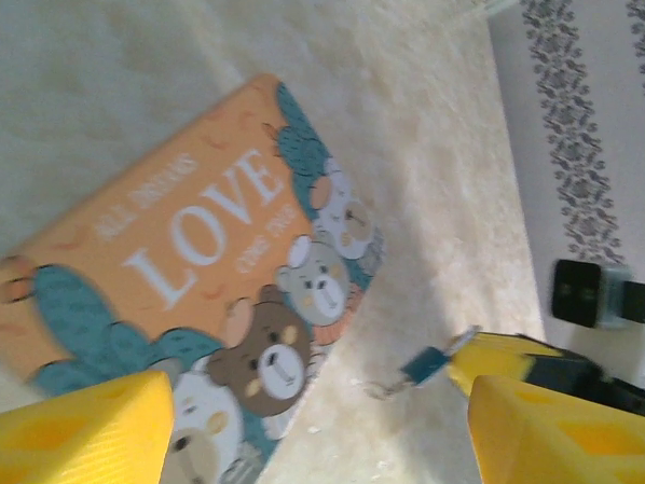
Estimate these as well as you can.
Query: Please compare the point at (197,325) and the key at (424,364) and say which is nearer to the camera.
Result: point at (197,325)
